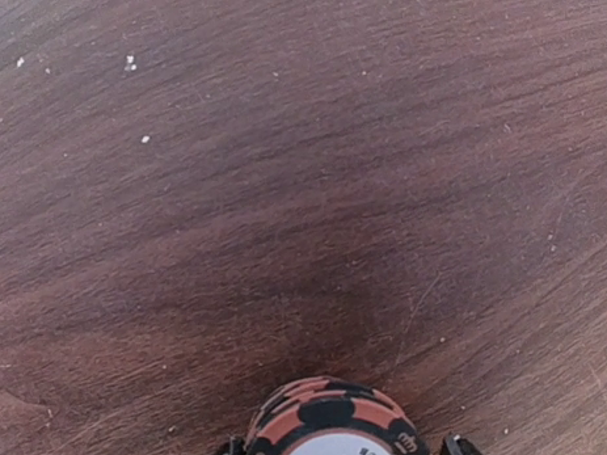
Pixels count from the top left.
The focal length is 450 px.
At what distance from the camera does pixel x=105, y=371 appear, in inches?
4.9 in

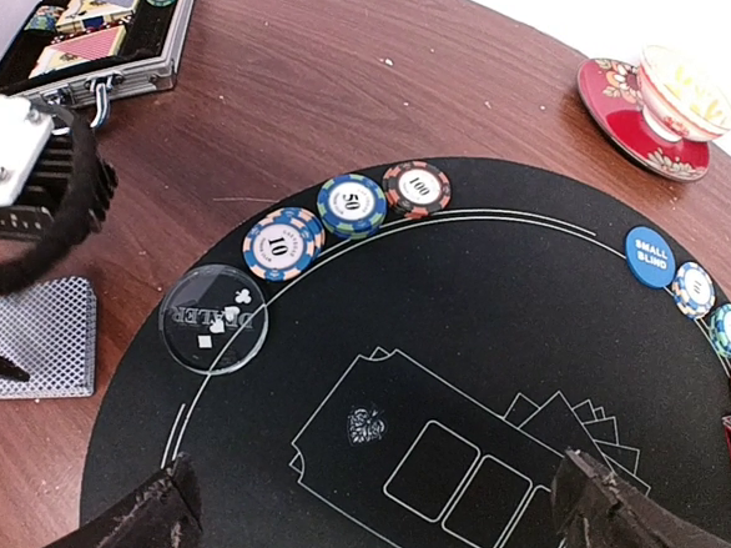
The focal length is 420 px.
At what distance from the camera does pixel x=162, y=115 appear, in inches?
11.3 in

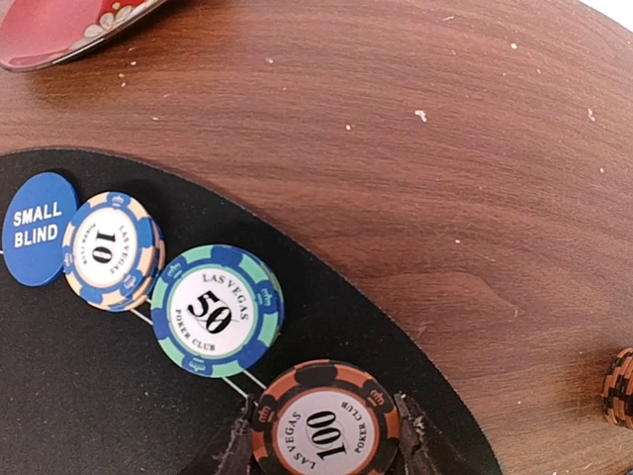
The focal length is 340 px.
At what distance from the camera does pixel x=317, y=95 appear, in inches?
5.1 in

